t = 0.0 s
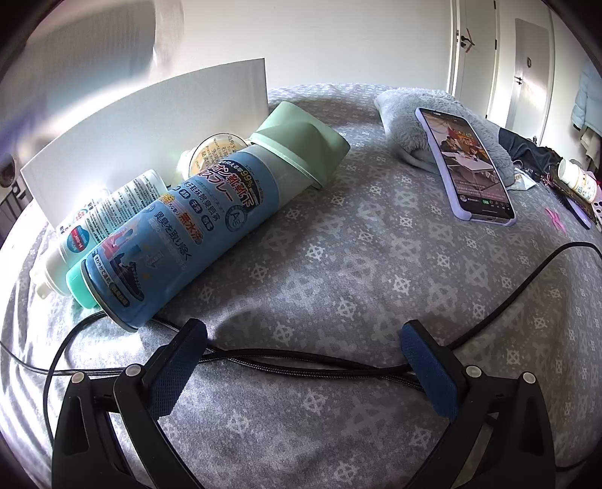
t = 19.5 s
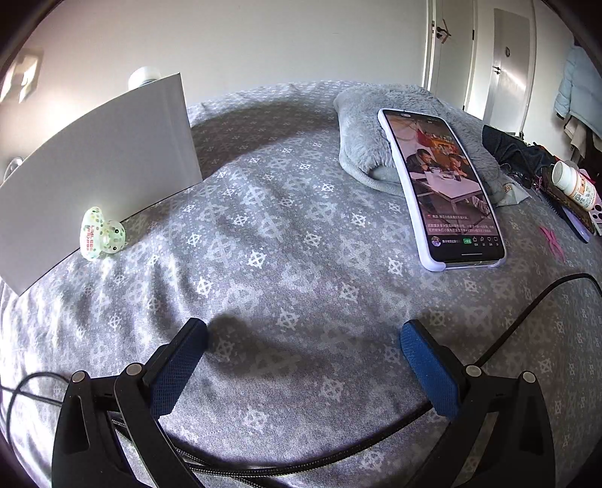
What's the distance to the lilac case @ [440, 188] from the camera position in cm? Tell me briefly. Depth: 15.2 centimetres.
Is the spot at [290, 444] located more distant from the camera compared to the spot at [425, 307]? No
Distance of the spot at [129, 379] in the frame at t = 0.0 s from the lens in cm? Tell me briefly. It's 5.3 centimetres away.
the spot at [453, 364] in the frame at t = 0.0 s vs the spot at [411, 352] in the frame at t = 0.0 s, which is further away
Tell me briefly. I'd go with the spot at [411, 352] in the frame at t = 0.0 s.
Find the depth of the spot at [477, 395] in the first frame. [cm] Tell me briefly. Roughly 4.8 centimetres.
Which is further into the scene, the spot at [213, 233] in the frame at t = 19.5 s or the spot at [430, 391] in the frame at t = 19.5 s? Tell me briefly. The spot at [213, 233] in the frame at t = 19.5 s is deeper.
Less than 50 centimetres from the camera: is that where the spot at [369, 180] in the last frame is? Yes
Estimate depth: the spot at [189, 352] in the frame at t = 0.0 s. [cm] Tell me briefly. 8.8 centimetres from the camera.
